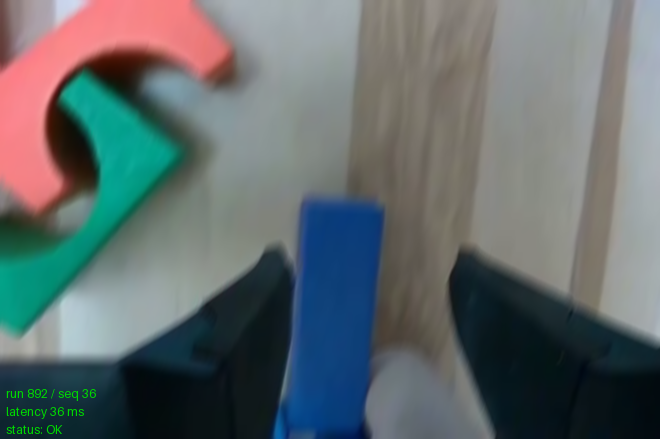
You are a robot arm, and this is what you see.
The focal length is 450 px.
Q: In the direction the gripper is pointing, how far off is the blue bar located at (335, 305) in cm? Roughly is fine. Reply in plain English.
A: 2 cm ahead.
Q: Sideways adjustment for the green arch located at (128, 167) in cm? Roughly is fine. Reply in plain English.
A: 6 cm to the left, approximately.
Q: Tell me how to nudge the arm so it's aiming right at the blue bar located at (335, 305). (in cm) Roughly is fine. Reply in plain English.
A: 1 cm to the left and 2 cm down to line up with the blue bar located at (335, 305).
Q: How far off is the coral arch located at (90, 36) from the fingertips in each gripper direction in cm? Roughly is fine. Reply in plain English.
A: It's 6 cm to the left, 5 cm up and 1 cm forward.
